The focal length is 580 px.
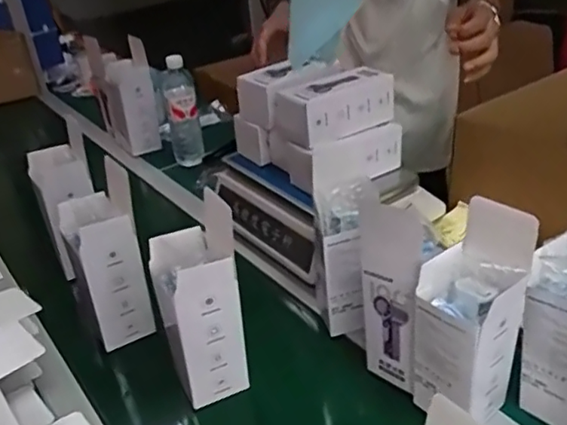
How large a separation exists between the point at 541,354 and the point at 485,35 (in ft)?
1.403

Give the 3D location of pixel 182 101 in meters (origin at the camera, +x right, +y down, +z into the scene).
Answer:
(-0.201, -0.222, 1.146)

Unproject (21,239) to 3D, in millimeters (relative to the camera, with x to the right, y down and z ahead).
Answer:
(-536, 55, 1177)

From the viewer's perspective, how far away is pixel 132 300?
2.456 feet

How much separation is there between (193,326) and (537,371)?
0.365 m

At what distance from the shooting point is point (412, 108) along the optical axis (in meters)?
1.040

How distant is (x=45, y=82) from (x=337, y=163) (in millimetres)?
1309

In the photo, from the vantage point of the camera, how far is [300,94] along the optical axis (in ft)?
2.664

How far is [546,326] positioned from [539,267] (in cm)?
6.2

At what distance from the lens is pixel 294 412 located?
99.2cm

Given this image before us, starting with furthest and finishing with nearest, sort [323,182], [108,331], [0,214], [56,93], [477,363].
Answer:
1. [56,93]
2. [0,214]
3. [108,331]
4. [323,182]
5. [477,363]

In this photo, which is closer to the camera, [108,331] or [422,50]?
[108,331]

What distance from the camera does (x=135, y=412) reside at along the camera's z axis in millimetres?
825

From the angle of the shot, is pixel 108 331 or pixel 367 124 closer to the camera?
pixel 108 331

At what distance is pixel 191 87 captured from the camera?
1.137 m

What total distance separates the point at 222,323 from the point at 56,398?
246 mm

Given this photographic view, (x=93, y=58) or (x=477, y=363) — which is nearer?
(x=477, y=363)

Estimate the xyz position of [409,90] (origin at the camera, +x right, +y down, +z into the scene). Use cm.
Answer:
(22.6, -21.8, 102.9)

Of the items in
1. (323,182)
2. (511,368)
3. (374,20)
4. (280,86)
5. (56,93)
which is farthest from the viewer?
(56,93)

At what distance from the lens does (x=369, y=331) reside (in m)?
0.667

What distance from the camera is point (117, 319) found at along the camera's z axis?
75.7cm

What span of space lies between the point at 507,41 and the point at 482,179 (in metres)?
1.099

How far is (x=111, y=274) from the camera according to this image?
28.19 inches
